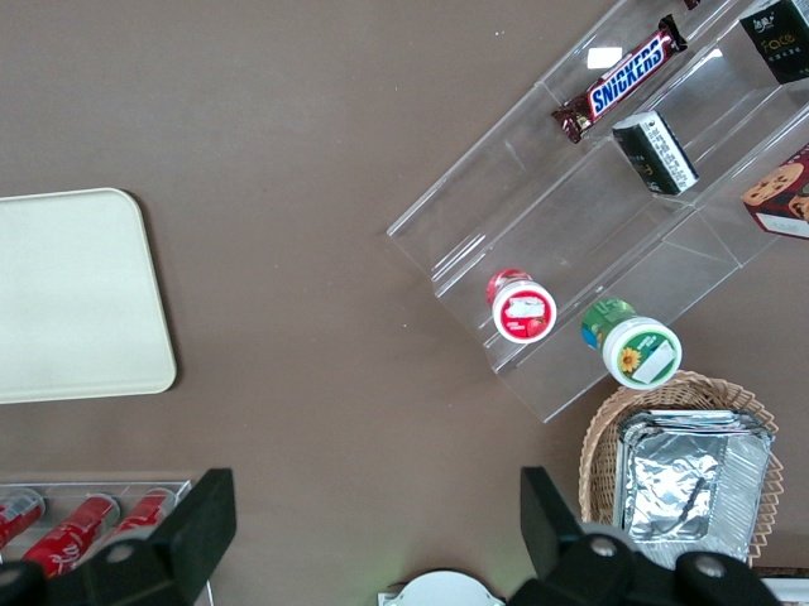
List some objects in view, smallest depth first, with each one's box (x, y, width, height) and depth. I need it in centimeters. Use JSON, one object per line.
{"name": "white round plastic object", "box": [602, 317, 81, 73], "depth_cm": 37.2}
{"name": "red cookie box", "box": [742, 144, 67, 95], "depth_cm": 37.2}
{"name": "chocolate bar", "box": [613, 111, 85, 85], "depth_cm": 41.3}
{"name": "white round plastic object", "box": [492, 280, 65, 63], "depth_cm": 42.7}
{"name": "clear acrylic shelf", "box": [388, 0, 421, 420], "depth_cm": 49.0}
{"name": "chocolate bar", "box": [552, 15, 136, 128], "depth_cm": 49.7}
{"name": "clear plastic bin", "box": [388, 0, 355, 279], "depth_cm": 55.2}
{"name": "red soda can", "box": [23, 494, 97, 84], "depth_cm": 57.3}
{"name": "silver foil package", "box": [614, 410, 160, 158], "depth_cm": 57.7}
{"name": "wicker basket", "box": [579, 371, 203, 191], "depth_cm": 58.8}
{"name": "white tray", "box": [0, 188, 176, 216], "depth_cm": 62.1}
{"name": "clear acrylic shelf", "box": [0, 480, 214, 126], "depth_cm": 69.6}

